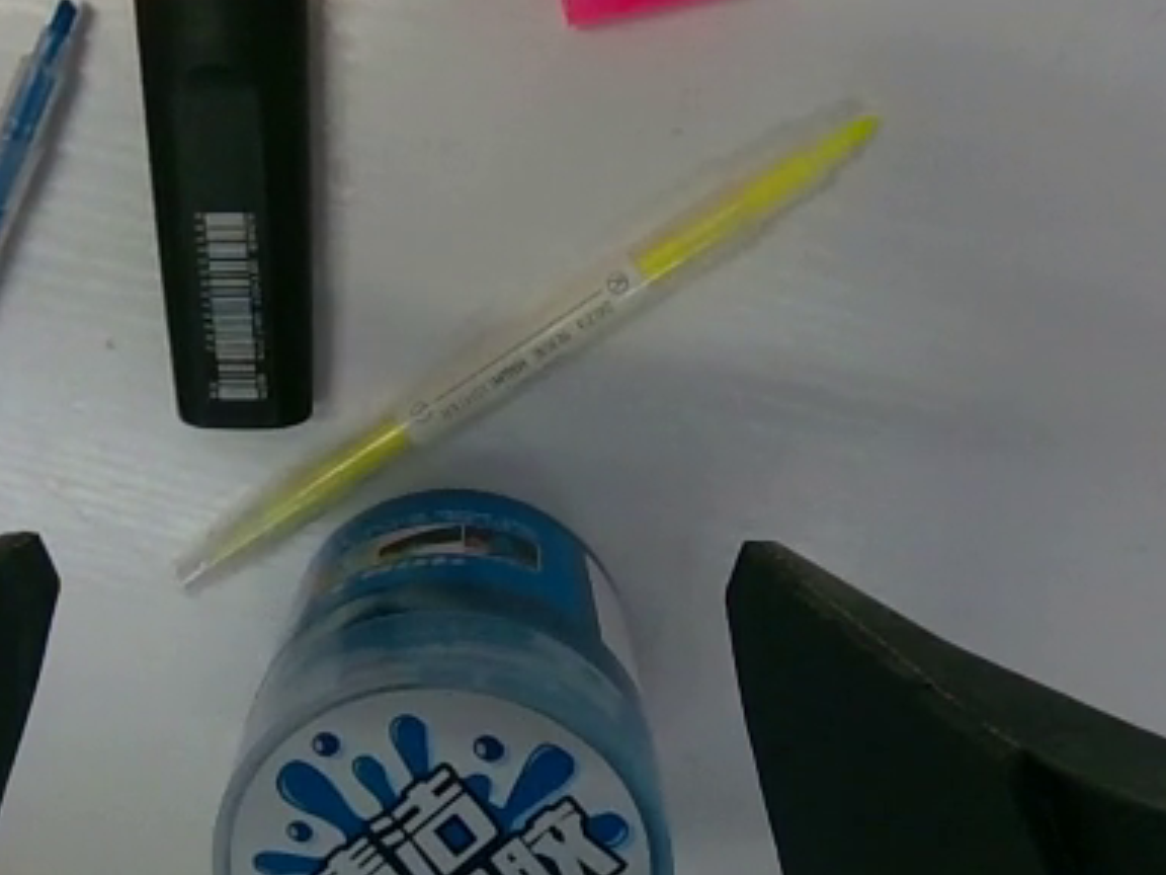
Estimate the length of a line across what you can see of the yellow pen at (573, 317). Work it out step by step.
True size ≈ 14.7 cm
Edges: (187, 583), (873, 112)
Apparent size = √((873 − 187)² + (583 − 112)²) = 832 px
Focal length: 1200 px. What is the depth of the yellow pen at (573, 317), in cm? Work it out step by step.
Distance = focal length × true size ÷ apparent size = 1200 × 14.7 ÷ 832 = 21.2 cm
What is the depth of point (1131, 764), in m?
0.079
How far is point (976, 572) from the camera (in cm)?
21.7
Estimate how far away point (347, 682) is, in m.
0.156
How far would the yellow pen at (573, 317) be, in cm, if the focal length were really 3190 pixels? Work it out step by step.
Distance = focal length × true size ÷ apparent size = 3190 × 14.7 ÷ 832 = 56.4 cm
